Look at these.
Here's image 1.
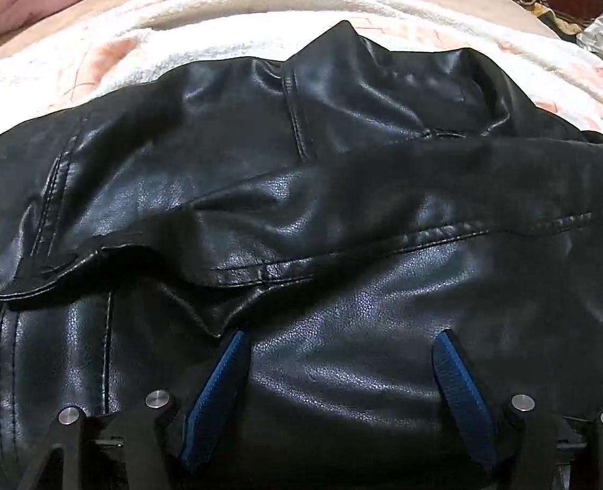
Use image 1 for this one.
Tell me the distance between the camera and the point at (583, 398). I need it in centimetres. 9.8 cm
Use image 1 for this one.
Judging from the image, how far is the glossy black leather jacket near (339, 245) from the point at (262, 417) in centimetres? 6.6 cm
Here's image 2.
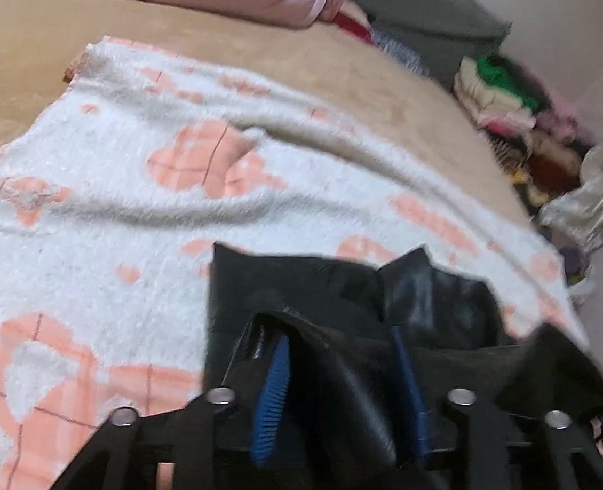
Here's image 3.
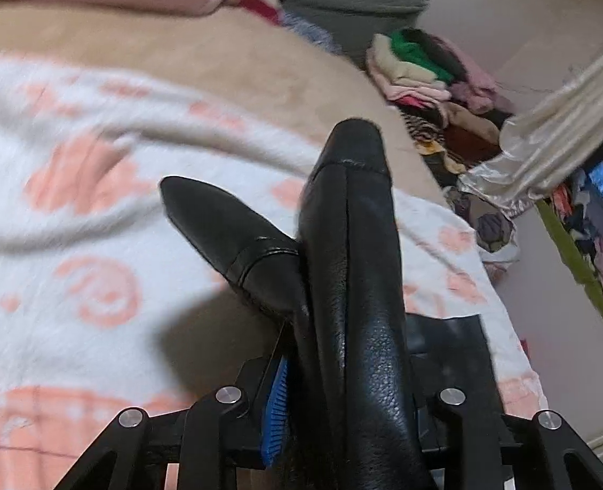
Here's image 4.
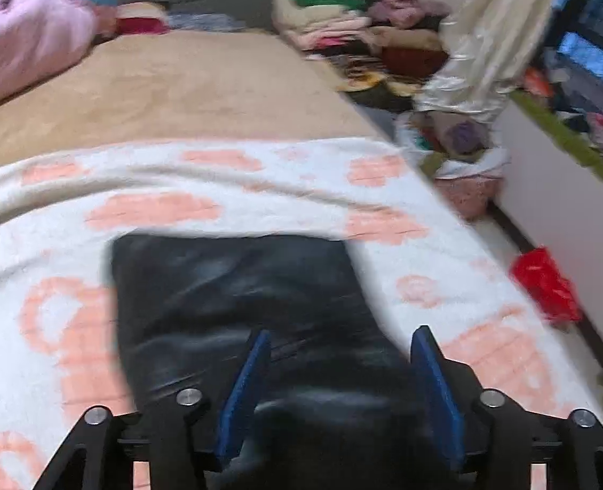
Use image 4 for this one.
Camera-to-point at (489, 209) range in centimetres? 165.4 cm
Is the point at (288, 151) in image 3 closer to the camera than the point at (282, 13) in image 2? yes
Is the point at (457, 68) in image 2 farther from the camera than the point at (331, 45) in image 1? yes
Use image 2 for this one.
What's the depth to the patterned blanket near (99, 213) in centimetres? 20.2 cm
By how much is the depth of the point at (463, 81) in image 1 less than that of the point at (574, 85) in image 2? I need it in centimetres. 135.2 cm
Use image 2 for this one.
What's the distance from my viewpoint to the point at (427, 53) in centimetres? 153.9 cm
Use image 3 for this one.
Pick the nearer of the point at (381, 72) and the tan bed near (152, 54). the tan bed near (152, 54)
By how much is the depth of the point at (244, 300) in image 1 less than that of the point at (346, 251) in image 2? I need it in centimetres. 20.8 cm
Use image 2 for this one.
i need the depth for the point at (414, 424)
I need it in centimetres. 6.8 cm
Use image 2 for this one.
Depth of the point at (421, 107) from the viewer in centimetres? 95.1 cm
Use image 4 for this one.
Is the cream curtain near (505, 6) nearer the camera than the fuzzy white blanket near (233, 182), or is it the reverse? the fuzzy white blanket
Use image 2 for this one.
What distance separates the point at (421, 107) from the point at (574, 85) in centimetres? 187.1 cm
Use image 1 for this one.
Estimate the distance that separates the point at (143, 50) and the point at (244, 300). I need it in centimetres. 27.2 cm
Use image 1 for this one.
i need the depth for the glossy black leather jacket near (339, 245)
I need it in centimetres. 11.9 cm
